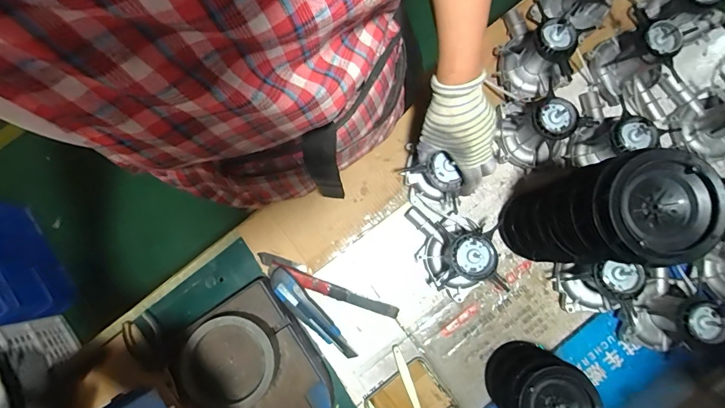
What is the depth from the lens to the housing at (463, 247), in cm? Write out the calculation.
Edge pixels: (406, 211), (509, 290)
Real size across the line of sight ≈ 19.5 cm
Size in pixels = √((509 − 406)² + (290 − 211)²) = 130 px
Focal length ≈ 370 px
Depth = focal length × real size ÷ size in pixels = 370 × 19.5 ÷ 130 = 55.5 cm
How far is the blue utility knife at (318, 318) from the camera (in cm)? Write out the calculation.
Edge pixels: (271, 270), (350, 358)
Real size across the line of sight ≈ 18.4 cm
Size in pixels = √((350 − 271)² + (358 − 270)²) = 118 px
Depth = focal length × real size ÷ size in pixels = 370 × 18.4 ÷ 118 = 57.7 cm
